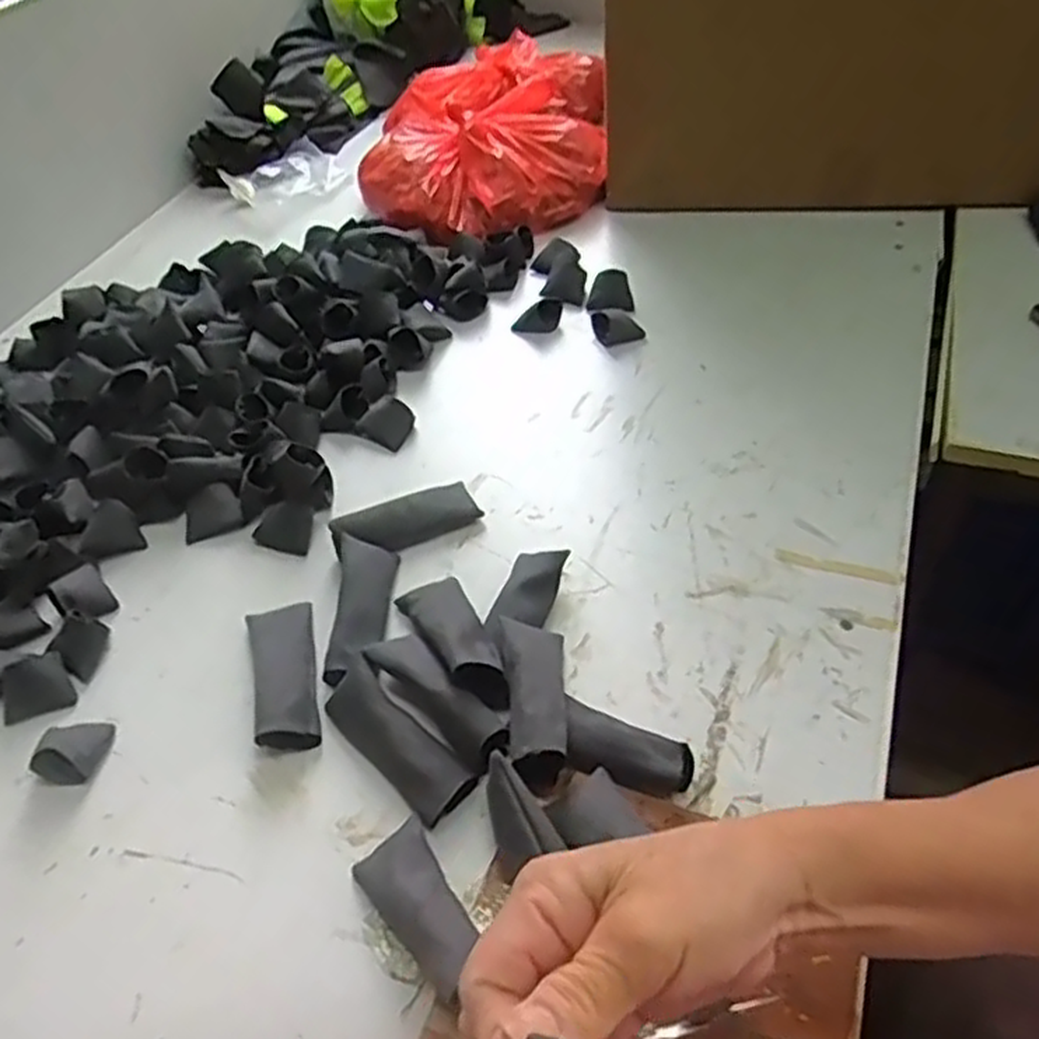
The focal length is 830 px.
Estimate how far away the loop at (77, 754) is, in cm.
49.7
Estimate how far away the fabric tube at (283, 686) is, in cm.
51.5
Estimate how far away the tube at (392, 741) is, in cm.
47.1
